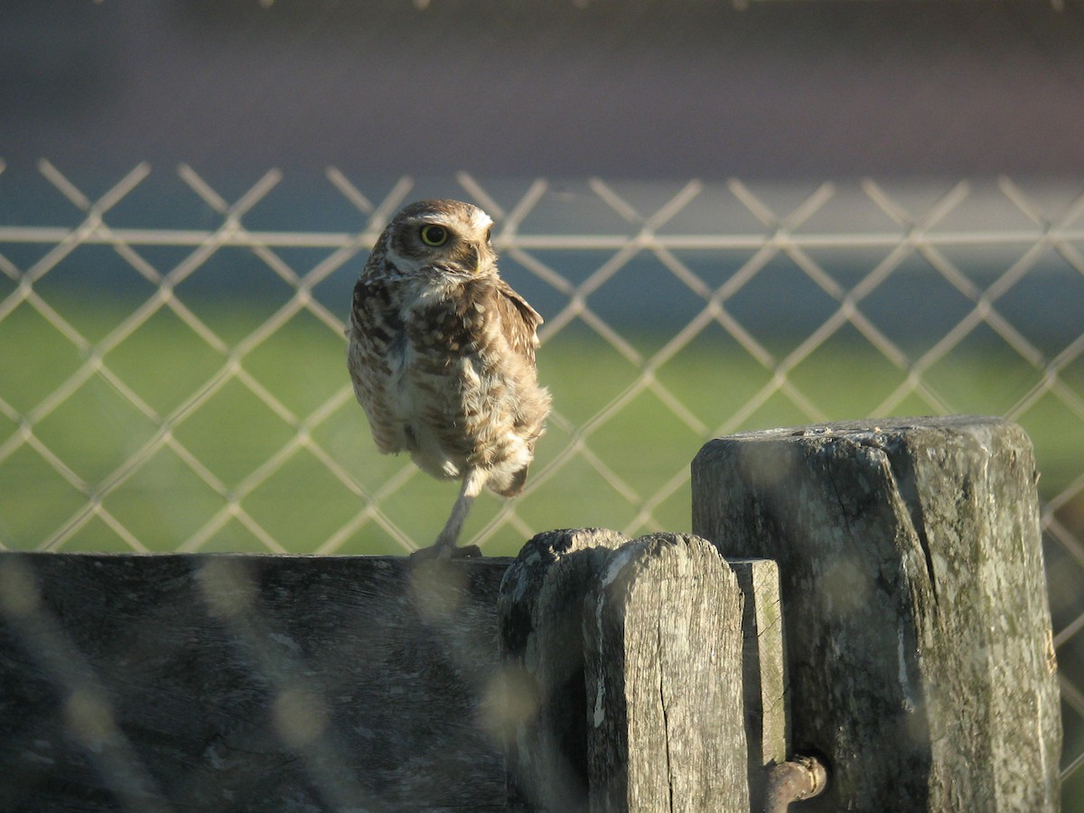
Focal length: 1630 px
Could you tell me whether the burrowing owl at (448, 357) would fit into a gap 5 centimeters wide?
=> No.
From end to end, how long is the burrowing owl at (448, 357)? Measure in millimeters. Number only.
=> 220
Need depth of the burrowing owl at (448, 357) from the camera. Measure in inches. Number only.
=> 39.3
